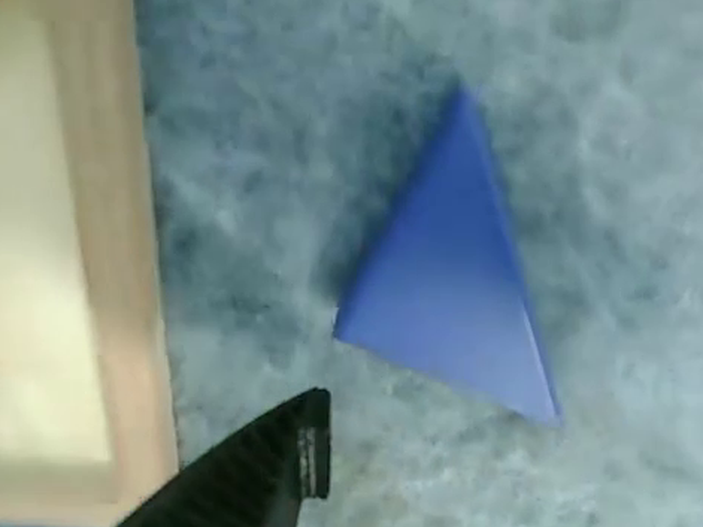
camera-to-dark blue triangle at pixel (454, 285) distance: 11.0 cm.
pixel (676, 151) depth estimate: 10.6 cm.
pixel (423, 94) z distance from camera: 10.4 cm.
